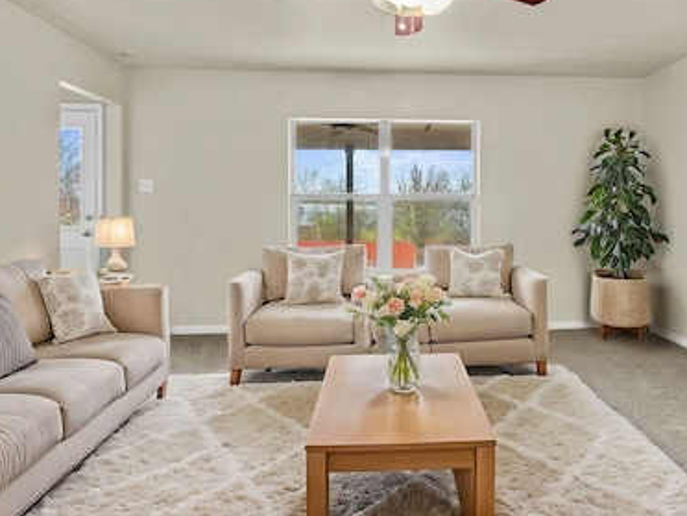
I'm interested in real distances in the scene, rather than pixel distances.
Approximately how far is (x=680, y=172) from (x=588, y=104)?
1.16 meters

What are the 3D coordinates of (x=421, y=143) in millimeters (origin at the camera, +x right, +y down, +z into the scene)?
(800, -1154, 5555)

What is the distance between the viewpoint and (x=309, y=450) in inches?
85.5

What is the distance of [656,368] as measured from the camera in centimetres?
408

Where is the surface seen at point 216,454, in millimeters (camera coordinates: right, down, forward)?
(-605, 956, 3019)

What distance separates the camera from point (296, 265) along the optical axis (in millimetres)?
4469

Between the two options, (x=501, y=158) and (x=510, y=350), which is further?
(x=501, y=158)

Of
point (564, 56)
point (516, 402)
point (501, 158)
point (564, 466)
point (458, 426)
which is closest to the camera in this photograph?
point (458, 426)

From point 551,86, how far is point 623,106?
77cm

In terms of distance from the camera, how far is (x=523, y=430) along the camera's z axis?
3.09 meters

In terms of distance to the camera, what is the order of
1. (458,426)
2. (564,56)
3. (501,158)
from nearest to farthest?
(458,426), (564,56), (501,158)

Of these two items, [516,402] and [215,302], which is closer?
[516,402]

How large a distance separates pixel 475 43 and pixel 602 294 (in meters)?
2.50

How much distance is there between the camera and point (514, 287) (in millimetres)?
4407

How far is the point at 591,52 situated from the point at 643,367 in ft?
8.42

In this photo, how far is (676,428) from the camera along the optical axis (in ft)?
10.00

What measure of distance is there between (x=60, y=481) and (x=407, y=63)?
3.95 m

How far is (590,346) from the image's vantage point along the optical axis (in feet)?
15.6

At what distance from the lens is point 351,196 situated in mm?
5613

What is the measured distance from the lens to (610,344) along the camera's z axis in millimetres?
4791

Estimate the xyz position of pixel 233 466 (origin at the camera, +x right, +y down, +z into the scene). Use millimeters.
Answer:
(-498, 971, 2869)

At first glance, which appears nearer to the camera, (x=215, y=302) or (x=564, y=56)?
(x=564, y=56)

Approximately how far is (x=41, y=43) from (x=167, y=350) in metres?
2.32
